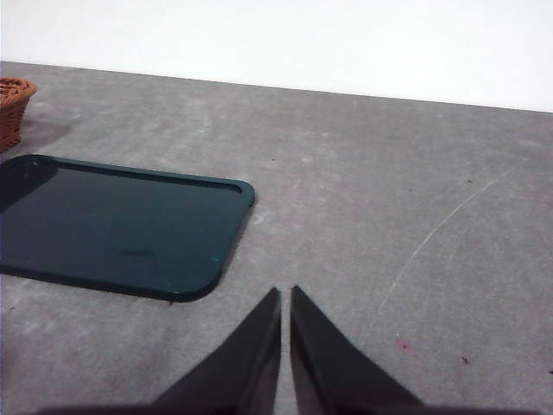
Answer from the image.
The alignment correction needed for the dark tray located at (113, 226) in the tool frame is 14.6 cm to the left and 6.5 cm down.
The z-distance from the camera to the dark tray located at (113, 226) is 33.6 cm.
